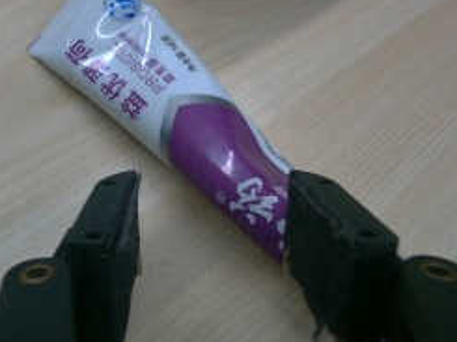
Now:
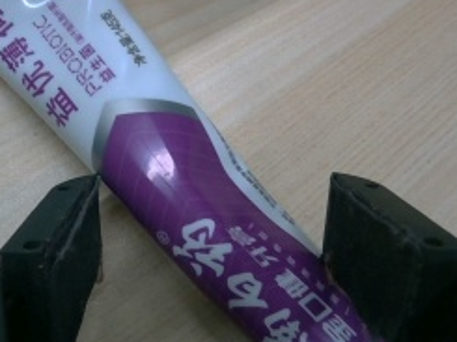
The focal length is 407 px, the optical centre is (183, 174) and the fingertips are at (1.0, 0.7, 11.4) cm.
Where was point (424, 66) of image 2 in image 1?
[418, 76]
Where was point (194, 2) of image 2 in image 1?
[224, 35]
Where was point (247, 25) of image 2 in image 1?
[267, 50]
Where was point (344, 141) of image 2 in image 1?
[358, 136]
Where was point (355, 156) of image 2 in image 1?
[369, 147]
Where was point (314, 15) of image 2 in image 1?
[321, 41]
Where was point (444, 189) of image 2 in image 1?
[451, 173]
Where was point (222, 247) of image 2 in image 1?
[270, 198]
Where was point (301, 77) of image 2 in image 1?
[315, 88]
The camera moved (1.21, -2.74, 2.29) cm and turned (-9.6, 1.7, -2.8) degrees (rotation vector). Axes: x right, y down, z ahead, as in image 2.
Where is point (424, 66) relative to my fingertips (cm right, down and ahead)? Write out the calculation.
Same point in image 1: (418, 76)
Lens distortion: small
Corrected for the turn = (418, 76) rotated by (9.6, -1.7, 2.8) degrees = (421, 15)
Parallax in y = 15 - 66 = -51 px
Pixels from centre = 15 - 174 = -159 px
Depth = (focal length * move down - pixels from centre * move ahead) / parallax = (407 * (-2.74) - (-159) * 2.29) / (-51) = (-1115.18 - (-364.11)) / (-51) = -751.07 / (-51) = 14.7 cm
Right of the camera ≈ 8.8 cm
Down from the camera ≈ -4.0 cm
From the fingertips = (right, down, depth) - fingertips = (8.8, -4.0, 14.7) - (1.0, 0.7, 11.4) = (7.8, -4.7, 3.3) cm
Is that point where the fingertips would close? no
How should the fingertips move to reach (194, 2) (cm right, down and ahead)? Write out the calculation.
Same point in image 1: (224, 35)
Lens distortion: small
Corrected for the turn = (224, 35) rotated by (9.6, -1.7, 2.8) degrees = (223, -44)
Parallax in y = -44 - 2 = -46 px
Pixels from centre = -44 - 174 = -218 px
Depth = (focal length * move down - pixels from centre * move ahead) / parallax = (407 * (-2.74) - (-218) * 2.29) / (-46) = (-1115.18 - (-499.22)) / (-46) = -615.96 / (-46) = 13.4 cm
Right of the camera = (x - centre x) * depth / focal length = (194 - 183) * 13.4 / 407 = 0.4 cm
Down from the camera = (y - centre y) * depth / focal length = (2 - 174) * 13.4 / 407 = -5.7 cm
From the fingertips = (right, down, depth) - fingertips = (0.4, -5.7, 13.4) - (1.0, 0.7, 11.4) = (-0.6, -6.4, 2.0) cm
Is that point where the fingertips would close? no
